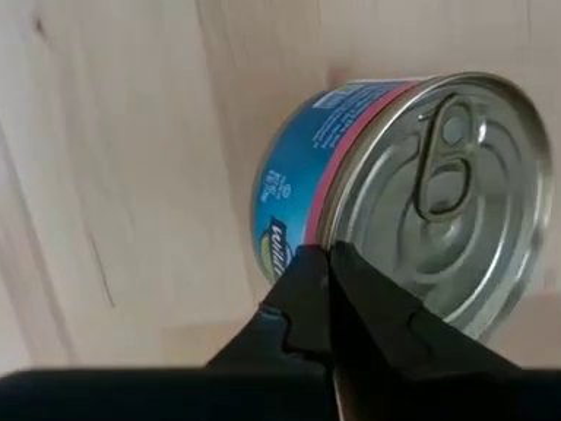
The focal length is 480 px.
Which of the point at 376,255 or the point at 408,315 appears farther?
the point at 376,255

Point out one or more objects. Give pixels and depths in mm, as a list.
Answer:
- blue tin (401,198): 120 mm

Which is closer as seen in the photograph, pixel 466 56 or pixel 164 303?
pixel 466 56

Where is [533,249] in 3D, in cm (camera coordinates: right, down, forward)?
(7.4, 1.1, 14.0)

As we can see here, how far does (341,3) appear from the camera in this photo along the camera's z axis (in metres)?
0.177

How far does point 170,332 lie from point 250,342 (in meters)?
0.174

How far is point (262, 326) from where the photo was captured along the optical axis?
7.0cm

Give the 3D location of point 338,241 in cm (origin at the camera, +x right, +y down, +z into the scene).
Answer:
(1.3, 0.7, 10.9)

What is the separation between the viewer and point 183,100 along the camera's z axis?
0.629 feet

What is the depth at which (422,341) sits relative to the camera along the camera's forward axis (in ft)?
0.214

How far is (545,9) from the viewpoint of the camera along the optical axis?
6.86 inches

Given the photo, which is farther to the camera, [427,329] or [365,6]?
[365,6]

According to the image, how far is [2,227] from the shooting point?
8.43 inches

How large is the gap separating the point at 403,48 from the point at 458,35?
0.81 inches

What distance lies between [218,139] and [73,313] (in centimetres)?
11.1

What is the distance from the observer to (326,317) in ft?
0.240

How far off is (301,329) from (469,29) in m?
0.155

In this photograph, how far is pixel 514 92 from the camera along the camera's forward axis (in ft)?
0.405
